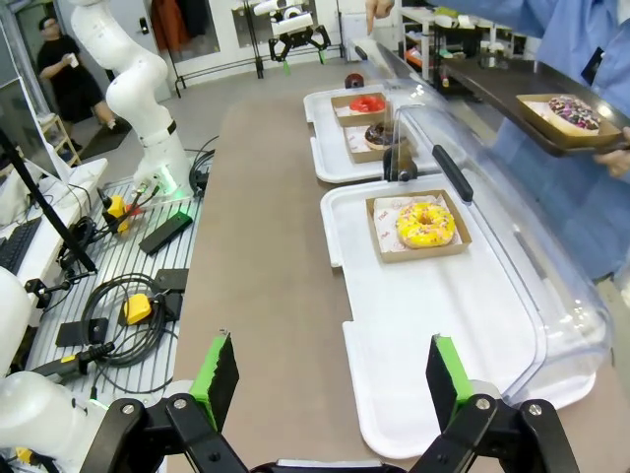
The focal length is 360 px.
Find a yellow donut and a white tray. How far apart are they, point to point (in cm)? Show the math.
Yellow donut: at (425, 226), depth ≈ 52.9 cm
White tray: at (465, 296), depth ≈ 46.6 cm
Offset in the image plane ≈ 10.8 cm
Depth offset = 52.9 - 46.6 = 6.3 cm
Total distance = √(offset in the image plane² + depth offset²) = √(10.8² + 6.3²) = 12.5 cm
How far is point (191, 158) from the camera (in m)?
1.12
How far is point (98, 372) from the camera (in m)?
0.60
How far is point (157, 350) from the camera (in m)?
0.64
